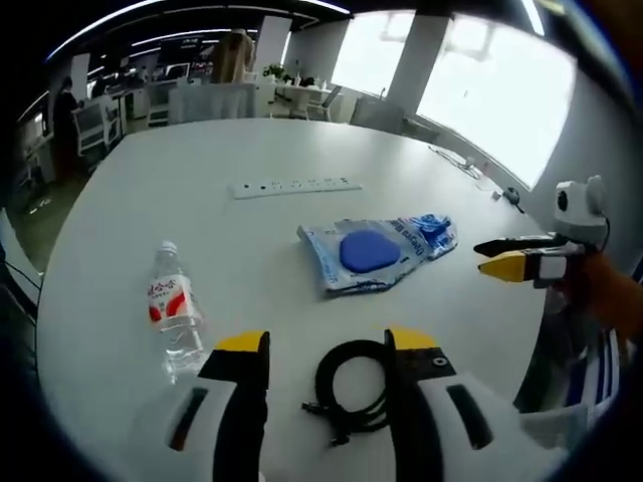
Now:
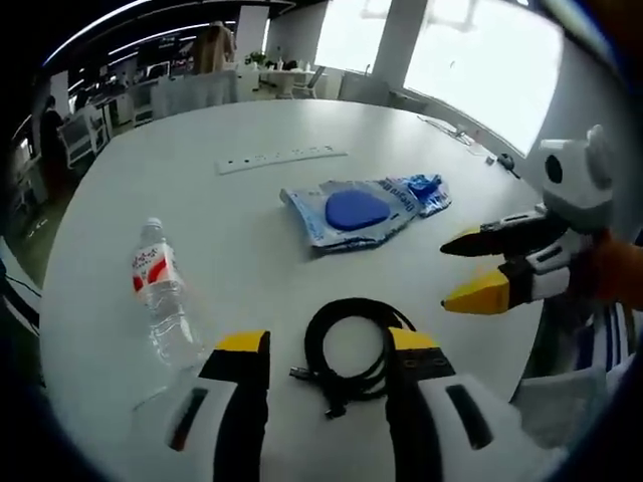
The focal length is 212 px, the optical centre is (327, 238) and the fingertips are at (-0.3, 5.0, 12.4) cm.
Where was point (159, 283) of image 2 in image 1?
[177, 317]
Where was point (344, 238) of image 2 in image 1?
[356, 281]
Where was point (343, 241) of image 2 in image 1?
[355, 284]
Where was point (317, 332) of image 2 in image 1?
[327, 371]
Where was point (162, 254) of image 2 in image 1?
[180, 287]
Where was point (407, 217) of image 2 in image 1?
[416, 261]
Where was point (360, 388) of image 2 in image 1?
[363, 420]
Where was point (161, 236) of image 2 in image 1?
[177, 265]
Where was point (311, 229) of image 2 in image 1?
[327, 271]
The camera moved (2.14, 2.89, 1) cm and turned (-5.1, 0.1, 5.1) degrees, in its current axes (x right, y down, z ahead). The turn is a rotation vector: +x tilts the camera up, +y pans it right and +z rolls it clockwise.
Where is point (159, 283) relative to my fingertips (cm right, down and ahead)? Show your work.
Match in image 1: (177, 317)
Lens distortion: too large to triangulate
Estimated depth ≈ 13.8 cm
Right of the camera ≈ -14.7 cm
Down from the camera ≈ 3.9 cm
From the fingertips = (right, down, depth) − fingertips = (-14.7, 3.9, 13.8) − (-0.3, 5.0, 12.4) = (-14.4, -1.1, 1.4) cm
Would closing now pinch that exact spot? no
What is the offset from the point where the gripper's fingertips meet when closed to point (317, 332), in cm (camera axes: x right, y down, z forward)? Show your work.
Match in image 1: (327, 371)
Lens distortion: too large to triangulate
Estimated depth ≈ 18.9 cm
Right of the camera ≈ -0.9 cm
Down from the camera ≈ 9.0 cm
From the fingertips = (right, down, depth) − fingertips = (-0.9, 9.0, 18.9) − (-0.3, 5.0, 12.4) = (-0.6, 4.0, 6.5) cm
Would closing now pinch that exact spot? no
